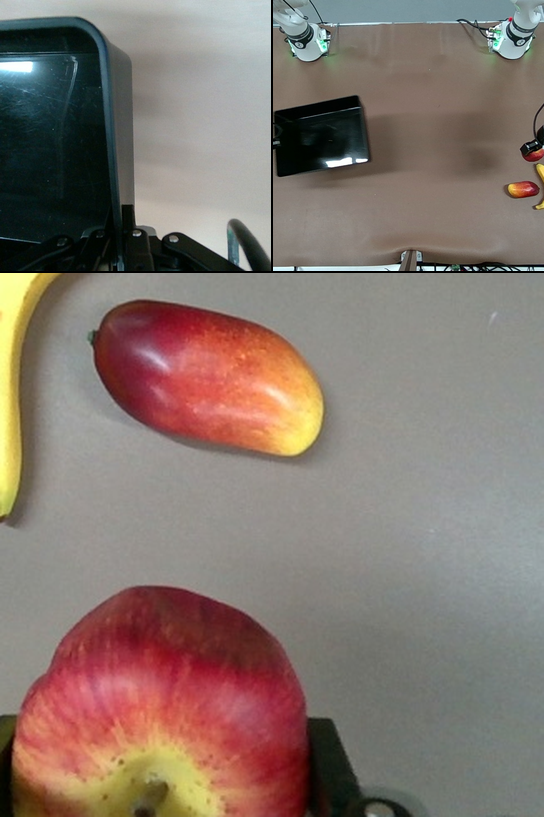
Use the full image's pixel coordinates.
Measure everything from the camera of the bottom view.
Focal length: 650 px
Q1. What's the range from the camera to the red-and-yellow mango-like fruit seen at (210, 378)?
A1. About 30.5 centimetres.

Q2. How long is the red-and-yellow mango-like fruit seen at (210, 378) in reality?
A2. About 11.6 centimetres, I think.

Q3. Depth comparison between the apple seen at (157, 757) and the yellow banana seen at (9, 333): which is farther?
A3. Looks like the yellow banana.

